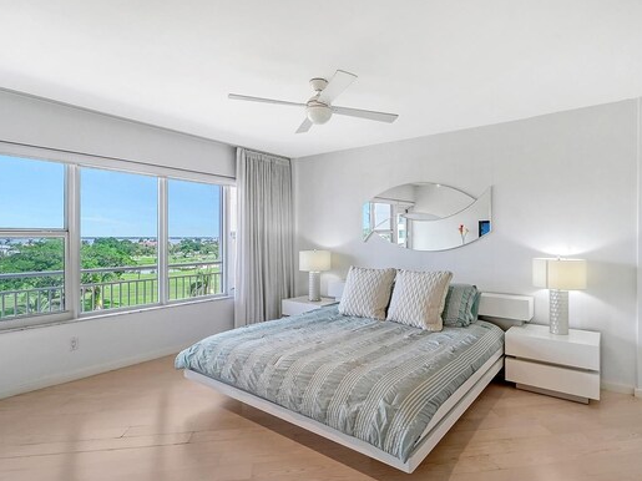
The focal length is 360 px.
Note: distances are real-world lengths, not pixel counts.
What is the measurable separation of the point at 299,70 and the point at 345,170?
2.34 meters

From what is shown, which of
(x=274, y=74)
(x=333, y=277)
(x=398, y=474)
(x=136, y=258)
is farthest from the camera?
(x=333, y=277)

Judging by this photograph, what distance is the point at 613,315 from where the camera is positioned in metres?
3.00

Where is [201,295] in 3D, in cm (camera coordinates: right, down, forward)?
(-151, 70, 470)

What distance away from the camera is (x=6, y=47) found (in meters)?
2.36

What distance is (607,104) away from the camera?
9.89 ft

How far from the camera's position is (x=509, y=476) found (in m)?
1.96

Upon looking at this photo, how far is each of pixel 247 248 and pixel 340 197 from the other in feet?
4.55

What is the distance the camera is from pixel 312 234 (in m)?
5.17

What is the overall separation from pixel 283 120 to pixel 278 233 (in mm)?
1916

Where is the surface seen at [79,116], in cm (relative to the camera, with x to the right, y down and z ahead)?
(-224, -116, 352)

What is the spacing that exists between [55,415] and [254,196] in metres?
2.98

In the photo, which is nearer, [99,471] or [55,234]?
[99,471]

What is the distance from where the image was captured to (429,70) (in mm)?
2469

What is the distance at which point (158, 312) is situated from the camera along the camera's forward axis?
4.13 m

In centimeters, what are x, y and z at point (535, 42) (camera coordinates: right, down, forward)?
(127, -117, 209)

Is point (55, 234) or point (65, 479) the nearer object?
point (65, 479)

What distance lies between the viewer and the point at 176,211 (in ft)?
14.5

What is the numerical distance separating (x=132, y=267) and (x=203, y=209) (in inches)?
41.9

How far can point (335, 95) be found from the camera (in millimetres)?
2554

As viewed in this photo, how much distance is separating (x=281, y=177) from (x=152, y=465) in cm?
378

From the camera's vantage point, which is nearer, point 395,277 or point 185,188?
point 395,277

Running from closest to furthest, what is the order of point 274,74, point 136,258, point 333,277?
point 274,74 → point 136,258 → point 333,277
